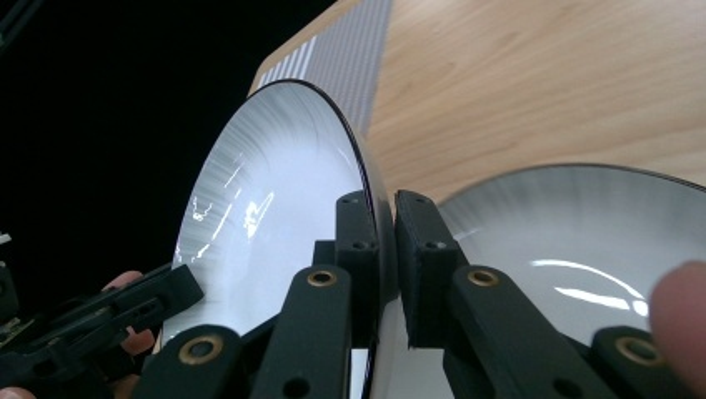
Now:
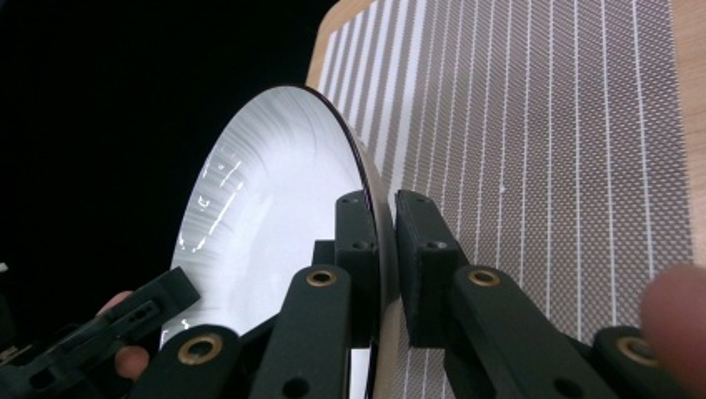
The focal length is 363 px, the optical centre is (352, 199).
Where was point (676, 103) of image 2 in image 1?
[372, 106]
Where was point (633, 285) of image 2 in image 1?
hidden
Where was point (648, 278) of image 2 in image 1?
hidden
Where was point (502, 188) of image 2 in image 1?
hidden
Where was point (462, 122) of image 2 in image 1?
hidden
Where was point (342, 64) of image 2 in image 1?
hidden
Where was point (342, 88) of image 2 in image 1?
hidden
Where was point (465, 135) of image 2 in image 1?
hidden
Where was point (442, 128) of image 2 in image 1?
hidden
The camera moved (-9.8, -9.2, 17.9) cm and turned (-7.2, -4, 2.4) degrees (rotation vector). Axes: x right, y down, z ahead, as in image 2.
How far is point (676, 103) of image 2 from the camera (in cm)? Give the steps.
Match in image 1: (372, 106)
Lens distortion: small
Corrected for the turn = (372, 106) rotated by (7.2, 4, -2.4) degrees = (394, 53)
Shift in x = 394 - 676 = -282 px
Pixels from centre = 394 - 352 = 42 px
Depth = (focal length * move right - pixels from centre * move ahead) / shift = (363 * (-9.8) - 42 * 17.9) / (-282) = (-3557.4 - 751.8) / (-282) = -4309.2 / (-282) = 15.3 cm
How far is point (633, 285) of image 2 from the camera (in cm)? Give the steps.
Match in image 1: hidden, so can't triangulate
Depth ~ 14.4 cm
